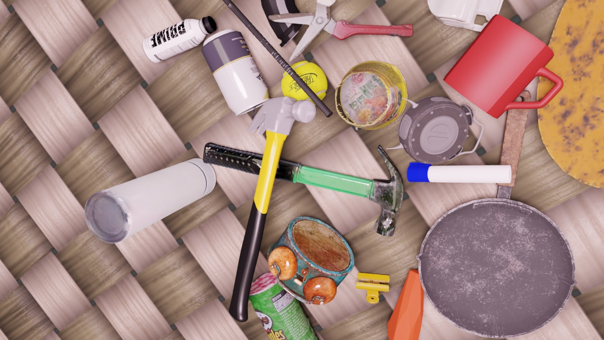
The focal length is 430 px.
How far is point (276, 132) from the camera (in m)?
0.601
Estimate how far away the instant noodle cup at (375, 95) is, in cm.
57.9
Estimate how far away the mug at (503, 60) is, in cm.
53.6
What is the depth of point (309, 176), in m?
0.654
